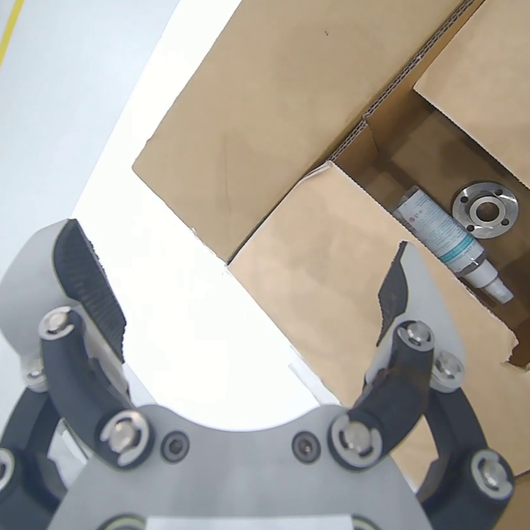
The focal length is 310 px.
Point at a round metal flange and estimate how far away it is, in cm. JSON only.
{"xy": [484, 208], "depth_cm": 30.5}
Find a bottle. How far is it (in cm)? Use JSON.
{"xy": [418, 212], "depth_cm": 29.8}
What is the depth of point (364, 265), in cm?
20.8
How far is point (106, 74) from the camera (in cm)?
135.0
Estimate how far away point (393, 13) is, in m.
0.185
